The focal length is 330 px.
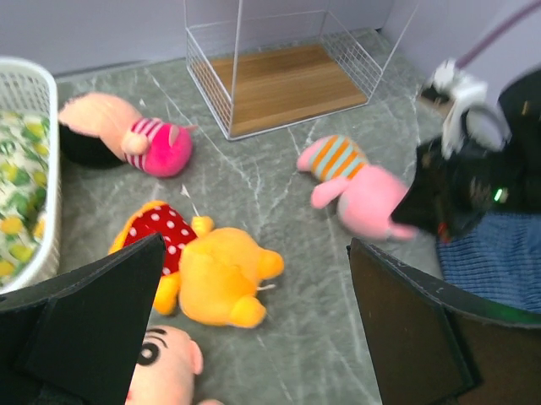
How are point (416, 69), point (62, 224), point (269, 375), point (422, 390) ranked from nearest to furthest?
point (422, 390) < point (269, 375) < point (62, 224) < point (416, 69)

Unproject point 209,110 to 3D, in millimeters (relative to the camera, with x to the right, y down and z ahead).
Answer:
(-105, -164, 578)

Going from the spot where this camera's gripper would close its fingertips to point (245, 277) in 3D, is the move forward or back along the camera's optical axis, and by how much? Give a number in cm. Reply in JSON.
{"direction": "forward", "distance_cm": 20.7}

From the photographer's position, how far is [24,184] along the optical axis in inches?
15.09

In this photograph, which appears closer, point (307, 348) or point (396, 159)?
point (307, 348)

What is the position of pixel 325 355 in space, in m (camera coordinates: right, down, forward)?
(0.067, 0.183, 0.399)

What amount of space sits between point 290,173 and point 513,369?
488mm

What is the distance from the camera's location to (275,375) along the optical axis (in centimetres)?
37.9

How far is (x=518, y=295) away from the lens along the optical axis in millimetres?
434

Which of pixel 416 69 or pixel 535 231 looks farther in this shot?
pixel 416 69

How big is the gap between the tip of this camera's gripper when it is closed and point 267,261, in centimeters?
22.8

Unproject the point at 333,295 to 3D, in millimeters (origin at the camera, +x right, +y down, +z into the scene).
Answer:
(85, 122, 440)

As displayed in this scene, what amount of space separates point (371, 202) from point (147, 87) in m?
0.435

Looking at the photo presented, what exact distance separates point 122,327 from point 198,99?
537mm

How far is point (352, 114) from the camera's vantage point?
63.6 cm

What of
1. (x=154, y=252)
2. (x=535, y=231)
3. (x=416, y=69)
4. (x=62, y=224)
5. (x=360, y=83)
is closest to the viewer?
(x=154, y=252)

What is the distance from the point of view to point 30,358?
67 millimetres

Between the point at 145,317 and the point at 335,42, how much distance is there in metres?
0.771

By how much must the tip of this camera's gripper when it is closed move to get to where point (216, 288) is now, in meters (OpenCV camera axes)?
(-0.048, 0.070, 0.193)

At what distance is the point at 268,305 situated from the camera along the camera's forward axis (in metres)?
0.419

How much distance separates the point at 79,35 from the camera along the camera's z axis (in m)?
0.535

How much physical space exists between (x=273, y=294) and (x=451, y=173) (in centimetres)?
25.2

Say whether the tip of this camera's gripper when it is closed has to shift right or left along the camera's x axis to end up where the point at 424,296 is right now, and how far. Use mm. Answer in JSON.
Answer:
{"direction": "right", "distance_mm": 44}

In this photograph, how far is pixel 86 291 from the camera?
8.7 centimetres

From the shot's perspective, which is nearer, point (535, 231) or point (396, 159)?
point (535, 231)

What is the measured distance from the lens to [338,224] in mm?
500

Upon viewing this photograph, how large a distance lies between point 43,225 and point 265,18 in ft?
1.766
